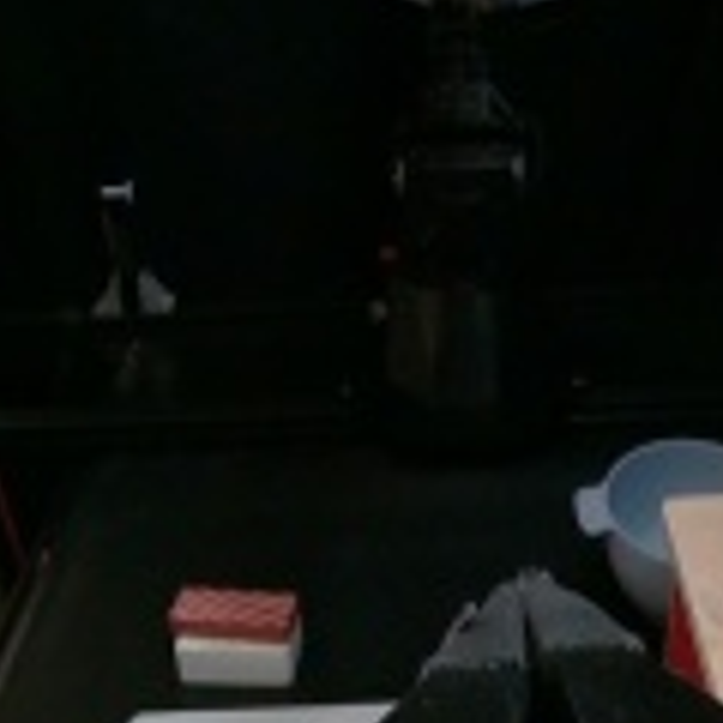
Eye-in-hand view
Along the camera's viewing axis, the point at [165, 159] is 36.7 inches out.
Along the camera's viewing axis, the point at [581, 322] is 36.6 inches out.
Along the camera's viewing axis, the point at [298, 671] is 22.9 inches out.
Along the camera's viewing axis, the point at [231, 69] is 35.4 inches out.
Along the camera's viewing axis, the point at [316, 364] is 35.3 inches out.
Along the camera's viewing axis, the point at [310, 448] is 31.0 inches out.
